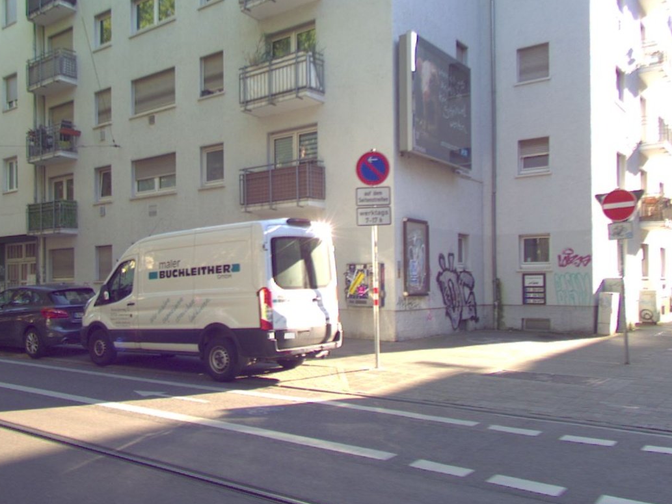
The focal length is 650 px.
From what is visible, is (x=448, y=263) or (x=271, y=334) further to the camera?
(x=448, y=263)

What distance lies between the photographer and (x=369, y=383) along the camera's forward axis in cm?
1095

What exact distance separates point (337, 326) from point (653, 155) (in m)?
20.0

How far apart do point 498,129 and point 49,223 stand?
1551cm

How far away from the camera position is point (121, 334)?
11.5m

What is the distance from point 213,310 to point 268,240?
4.85 ft

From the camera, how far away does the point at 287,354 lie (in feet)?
32.1

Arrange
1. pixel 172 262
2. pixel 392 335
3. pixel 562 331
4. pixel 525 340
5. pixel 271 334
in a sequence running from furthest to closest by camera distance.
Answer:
pixel 562 331
pixel 525 340
pixel 392 335
pixel 172 262
pixel 271 334

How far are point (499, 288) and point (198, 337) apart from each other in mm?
12454

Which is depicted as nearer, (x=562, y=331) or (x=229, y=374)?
(x=229, y=374)

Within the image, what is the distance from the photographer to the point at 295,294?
1015 centimetres

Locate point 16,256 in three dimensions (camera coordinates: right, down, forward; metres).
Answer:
(-13.48, 0.16, 25.76)

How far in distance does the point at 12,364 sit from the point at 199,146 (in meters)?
9.19

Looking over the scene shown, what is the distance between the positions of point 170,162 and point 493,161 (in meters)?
9.94

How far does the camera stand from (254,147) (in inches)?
721

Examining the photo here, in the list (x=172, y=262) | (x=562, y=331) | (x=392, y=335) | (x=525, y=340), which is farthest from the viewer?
(x=562, y=331)

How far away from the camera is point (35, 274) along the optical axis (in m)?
23.9

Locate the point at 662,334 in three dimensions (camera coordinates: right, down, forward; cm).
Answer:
(887, 224, 1974)

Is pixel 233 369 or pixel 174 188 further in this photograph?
pixel 174 188

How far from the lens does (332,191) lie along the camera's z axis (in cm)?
1688

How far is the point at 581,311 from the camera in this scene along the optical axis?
767 inches

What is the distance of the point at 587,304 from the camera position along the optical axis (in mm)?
19396

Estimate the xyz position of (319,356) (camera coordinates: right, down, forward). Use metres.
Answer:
(-0.27, 1.60, 10.28)
